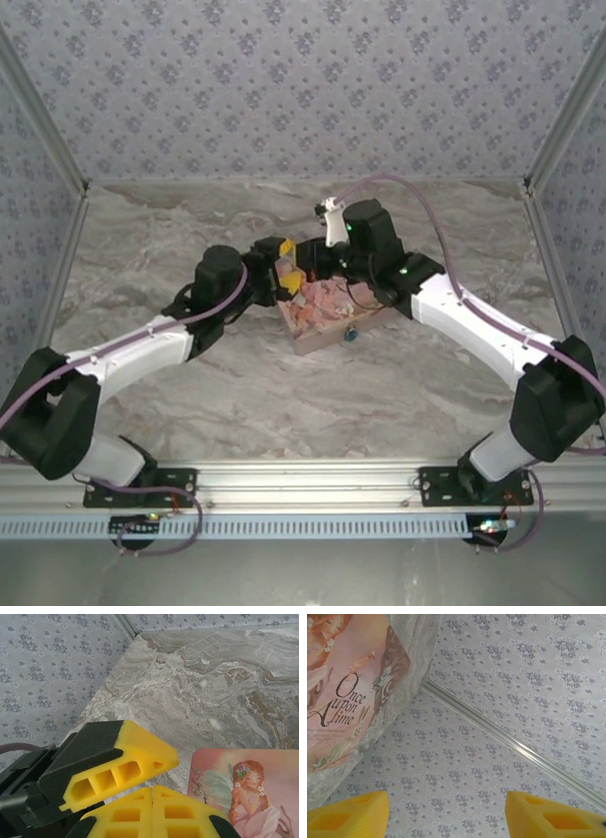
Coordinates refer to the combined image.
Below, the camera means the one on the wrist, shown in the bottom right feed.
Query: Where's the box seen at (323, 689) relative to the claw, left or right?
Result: left
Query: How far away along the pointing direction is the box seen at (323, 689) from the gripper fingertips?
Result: 8.7 centimeters
